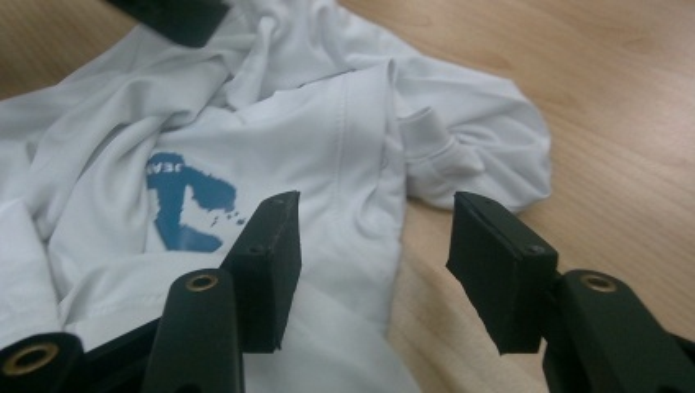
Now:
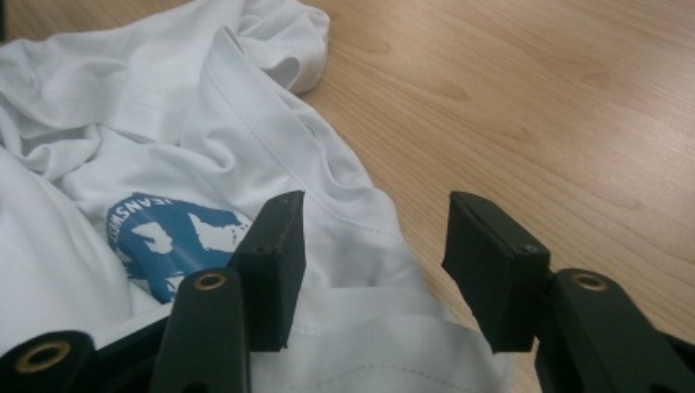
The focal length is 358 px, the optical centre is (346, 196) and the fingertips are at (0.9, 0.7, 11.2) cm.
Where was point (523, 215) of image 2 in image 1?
[572, 174]
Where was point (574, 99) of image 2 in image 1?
[616, 65]
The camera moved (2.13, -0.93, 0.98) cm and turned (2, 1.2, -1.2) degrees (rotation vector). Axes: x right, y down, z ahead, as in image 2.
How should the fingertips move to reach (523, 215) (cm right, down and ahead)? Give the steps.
Match in image 1: (572, 174)
Lens distortion: small
Without the rotation = (572, 174) rotated by (-2, -1.2, 1.2) degrees = (562, 191)
Disparity in x = 562 - 523 = 39 px
Pixels from centre = 562 - 346 = 216 px
Depth = (focal length · move right - pixels from centre · move ahead) / disparity = (358 · 2.13 - 216 · 0.98) / 39 = (762.54 - 211.68) / 39 = 550.86 / 39 = 14.1 cm
Right of the camera = (x - centre x) · depth / focal length = (523 - 346) · 14.1 / 358 = 7.0 cm
Down from the camera = (y - centre y) · depth / focal length = (215 - 196) · 14.1 / 358 = 0.7 cm
Offset = (right, down, depth) - fingertips = (7.0, 0.7, 14.1) - (0.9, 0.7, 11.2) = (6.1, 0.0, 2.9) cm
Between the fingers? no
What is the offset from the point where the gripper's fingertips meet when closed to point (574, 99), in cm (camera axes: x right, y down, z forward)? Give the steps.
Match in image 1: (616, 65)
Lens distortion: small
Without the rotation = (616, 65) rotated by (-2, -1.2, 1.2) degrees = (604, 86)
Disparity in x = 604 - 574 = 30 px
Pixels from centre = 604 - 346 = 258 px
Depth = (focal length · move right - pixels from centre · move ahead) / disparity = (358 · 2.13 - 258 · 0.98) / 30 = (762.54 - 252.84) / 30 = 509.7 / 30 = 17.0 cm
Right of the camera = (x - centre x) · depth / focal length = (574 - 346) · 17.0 / 358 = 10.8 cm
Down from the camera = (y - centre y) · depth / focal length = (99 - 196) · 17.0 / 358 = -4.6 cm
Offset = (right, down, depth) - fingertips = (10.8, -4.6, 17.0) - (0.9, 0.7, 11.2) = (9.9, -5.3, 5.8) cm
Between the fingers? no
